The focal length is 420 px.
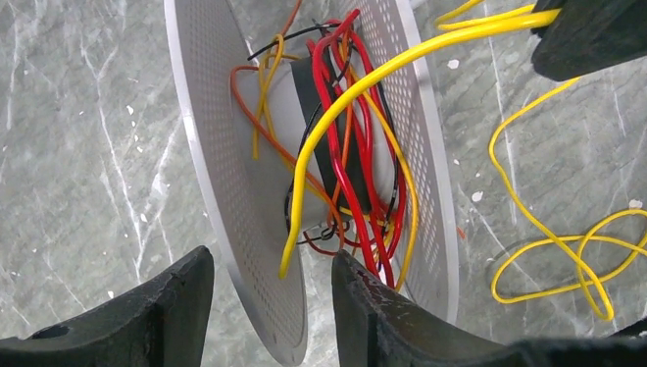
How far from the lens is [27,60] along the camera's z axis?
0.31 m

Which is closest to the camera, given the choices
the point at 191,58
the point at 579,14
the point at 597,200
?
the point at 579,14

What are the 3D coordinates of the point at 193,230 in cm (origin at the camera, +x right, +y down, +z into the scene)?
(-9.9, 3.5, 31.4)

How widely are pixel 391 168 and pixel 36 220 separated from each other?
0.970 feet

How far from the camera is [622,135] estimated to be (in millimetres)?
309

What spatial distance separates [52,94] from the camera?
0.31 meters

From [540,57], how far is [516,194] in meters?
0.24

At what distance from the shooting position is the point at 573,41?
0.09 metres

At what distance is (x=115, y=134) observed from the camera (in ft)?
1.03

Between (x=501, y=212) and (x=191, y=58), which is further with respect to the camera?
(x=501, y=212)

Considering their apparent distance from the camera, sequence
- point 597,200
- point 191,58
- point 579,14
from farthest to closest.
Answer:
point 597,200 > point 191,58 > point 579,14

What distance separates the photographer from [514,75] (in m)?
0.31

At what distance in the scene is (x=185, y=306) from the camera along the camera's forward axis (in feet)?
0.35

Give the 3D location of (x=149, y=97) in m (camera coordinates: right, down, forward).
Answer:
(-0.132, -0.065, 0.313)

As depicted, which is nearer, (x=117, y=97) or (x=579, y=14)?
(x=579, y=14)

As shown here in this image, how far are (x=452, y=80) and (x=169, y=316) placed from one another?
272 millimetres

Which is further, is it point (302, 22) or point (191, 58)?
point (302, 22)

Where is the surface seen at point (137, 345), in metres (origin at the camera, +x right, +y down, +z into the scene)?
(-0.033, 0.029, 0.072)

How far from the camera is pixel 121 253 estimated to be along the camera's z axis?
1.035 feet

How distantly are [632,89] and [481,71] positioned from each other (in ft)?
0.33

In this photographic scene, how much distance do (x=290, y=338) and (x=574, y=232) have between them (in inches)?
9.52

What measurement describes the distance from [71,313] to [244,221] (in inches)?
10.42

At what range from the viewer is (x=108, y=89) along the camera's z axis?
1.029ft
